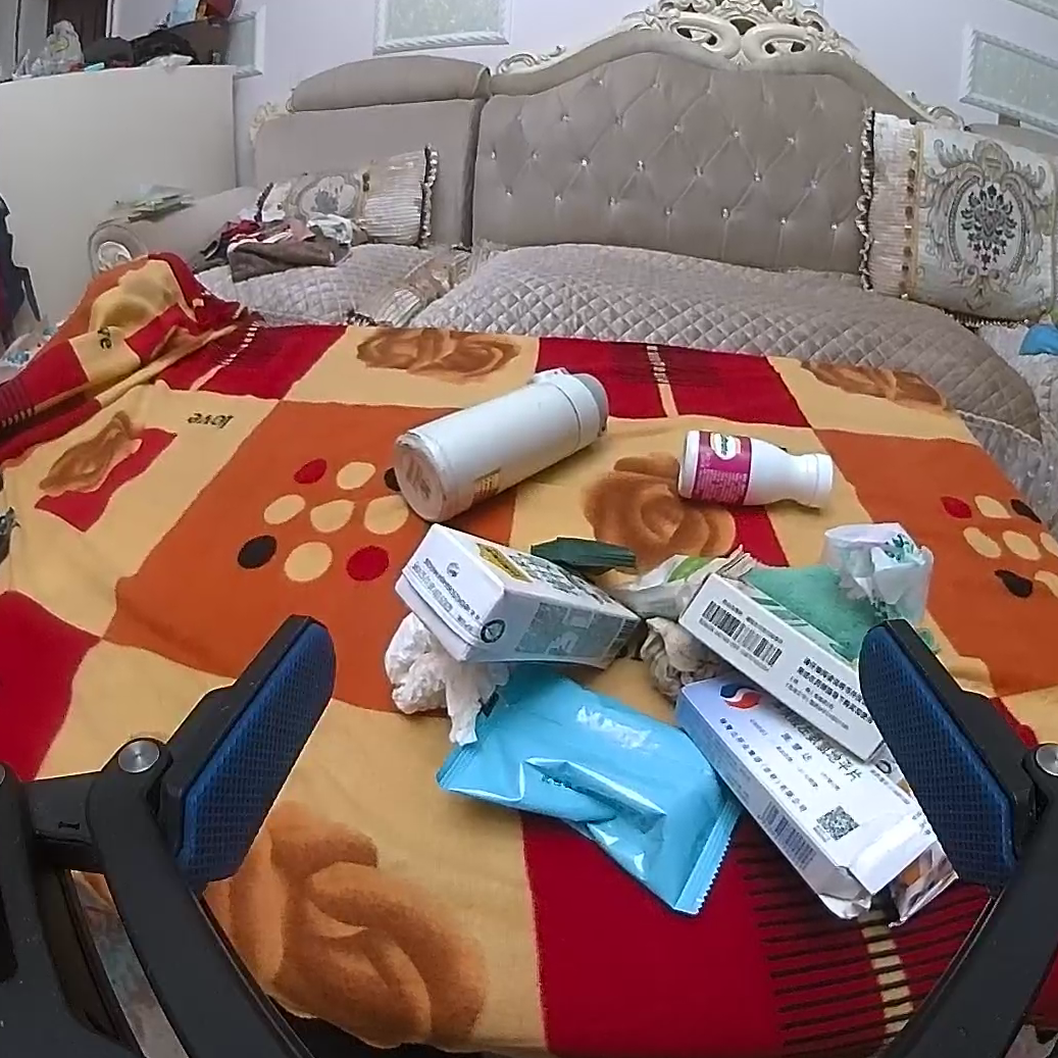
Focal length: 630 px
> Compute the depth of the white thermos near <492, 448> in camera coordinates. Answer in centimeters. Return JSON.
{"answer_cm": 41.5}
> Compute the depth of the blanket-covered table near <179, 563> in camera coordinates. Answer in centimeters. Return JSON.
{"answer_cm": 35.3}
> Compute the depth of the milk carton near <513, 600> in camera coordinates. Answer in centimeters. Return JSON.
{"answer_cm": 22.7}
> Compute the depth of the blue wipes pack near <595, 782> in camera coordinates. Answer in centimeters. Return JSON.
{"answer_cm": 22.5}
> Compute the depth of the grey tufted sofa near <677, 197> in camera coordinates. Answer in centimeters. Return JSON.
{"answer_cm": 161.0}
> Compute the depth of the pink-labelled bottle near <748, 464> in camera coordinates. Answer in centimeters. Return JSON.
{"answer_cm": 42.9}
